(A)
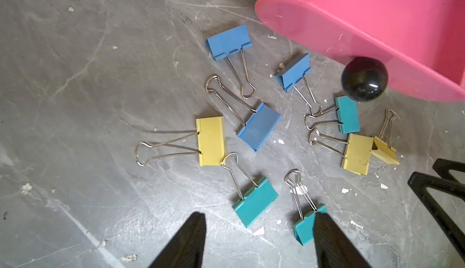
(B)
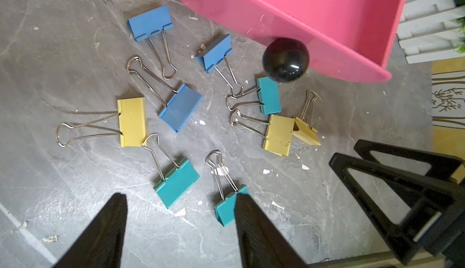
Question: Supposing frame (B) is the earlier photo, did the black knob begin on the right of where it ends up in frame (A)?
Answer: no

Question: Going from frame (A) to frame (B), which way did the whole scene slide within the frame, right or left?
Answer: left

